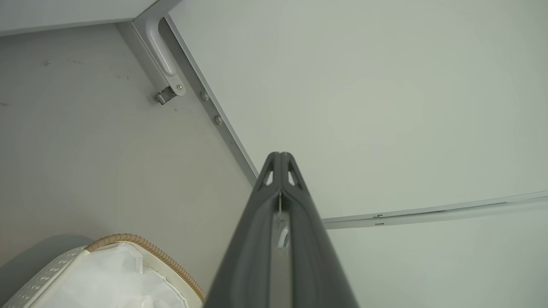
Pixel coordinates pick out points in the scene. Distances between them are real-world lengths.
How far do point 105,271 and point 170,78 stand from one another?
445mm

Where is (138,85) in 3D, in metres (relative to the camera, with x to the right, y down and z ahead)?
(-0.358, -0.162, 0.541)

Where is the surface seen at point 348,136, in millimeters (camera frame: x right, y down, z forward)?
(235, -33, 663)

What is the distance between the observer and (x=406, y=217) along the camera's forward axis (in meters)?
0.793

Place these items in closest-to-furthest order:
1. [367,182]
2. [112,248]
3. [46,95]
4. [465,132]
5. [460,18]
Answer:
1. [112,248]
2. [46,95]
3. [460,18]
4. [465,132]
5. [367,182]

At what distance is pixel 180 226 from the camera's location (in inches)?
21.81

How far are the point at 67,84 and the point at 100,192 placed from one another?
0.748 feet

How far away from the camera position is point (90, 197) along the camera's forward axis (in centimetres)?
39.2

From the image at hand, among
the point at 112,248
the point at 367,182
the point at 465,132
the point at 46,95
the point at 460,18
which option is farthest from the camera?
the point at 367,182

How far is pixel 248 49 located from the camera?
58.7cm

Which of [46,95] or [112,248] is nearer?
[112,248]

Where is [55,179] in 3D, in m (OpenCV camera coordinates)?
(-0.389, 0.059, 0.350)

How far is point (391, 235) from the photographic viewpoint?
85.6 centimetres

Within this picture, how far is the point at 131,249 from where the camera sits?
1.025 feet

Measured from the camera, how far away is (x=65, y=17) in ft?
0.949

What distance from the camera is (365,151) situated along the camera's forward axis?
0.675 metres

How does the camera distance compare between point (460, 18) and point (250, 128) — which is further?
point (250, 128)

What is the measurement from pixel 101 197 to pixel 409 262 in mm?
1159

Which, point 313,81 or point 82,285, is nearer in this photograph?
point 82,285

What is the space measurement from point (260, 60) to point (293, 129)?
0.775ft

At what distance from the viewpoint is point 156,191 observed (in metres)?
0.521

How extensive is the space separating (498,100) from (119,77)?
3.106 ft

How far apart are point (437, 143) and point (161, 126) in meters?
0.797
